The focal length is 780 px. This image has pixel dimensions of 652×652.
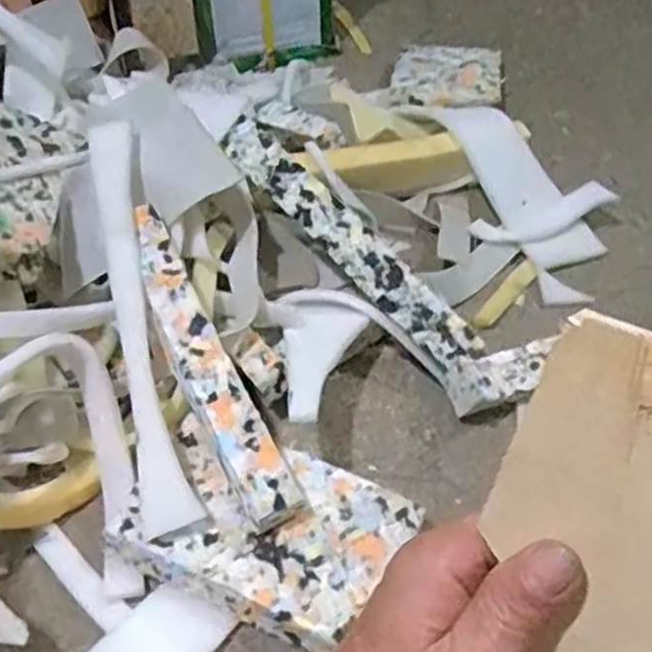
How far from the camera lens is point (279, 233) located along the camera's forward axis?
85.9 centimetres

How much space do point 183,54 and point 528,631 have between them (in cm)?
102.2

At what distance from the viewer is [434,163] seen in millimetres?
960

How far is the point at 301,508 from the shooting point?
2.002ft

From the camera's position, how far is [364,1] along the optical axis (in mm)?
1476

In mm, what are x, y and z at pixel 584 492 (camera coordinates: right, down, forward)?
(85, 55, 265)

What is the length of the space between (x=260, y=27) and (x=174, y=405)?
2.550ft

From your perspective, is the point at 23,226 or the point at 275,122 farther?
the point at 275,122

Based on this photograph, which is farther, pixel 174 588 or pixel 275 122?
pixel 275 122

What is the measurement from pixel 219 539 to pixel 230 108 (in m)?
0.458

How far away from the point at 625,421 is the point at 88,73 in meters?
0.907

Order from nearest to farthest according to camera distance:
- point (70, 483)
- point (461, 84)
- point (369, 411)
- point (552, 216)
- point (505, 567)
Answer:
point (505, 567) < point (70, 483) < point (369, 411) < point (552, 216) < point (461, 84)

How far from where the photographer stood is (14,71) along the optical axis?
83.3cm

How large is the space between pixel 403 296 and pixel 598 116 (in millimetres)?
571

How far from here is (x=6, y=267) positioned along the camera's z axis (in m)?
0.635

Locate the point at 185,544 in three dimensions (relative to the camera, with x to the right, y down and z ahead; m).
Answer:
(-0.108, 0.168, 0.597)

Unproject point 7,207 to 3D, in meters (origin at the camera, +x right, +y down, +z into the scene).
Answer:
(-0.273, -0.102, 0.650)

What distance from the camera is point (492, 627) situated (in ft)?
0.863

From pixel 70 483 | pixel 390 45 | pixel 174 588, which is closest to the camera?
pixel 174 588

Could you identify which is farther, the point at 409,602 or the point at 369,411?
the point at 369,411

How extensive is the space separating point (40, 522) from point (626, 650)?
50.7cm

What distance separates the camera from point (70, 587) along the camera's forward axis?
0.613m

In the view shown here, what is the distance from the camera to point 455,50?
1.240 meters
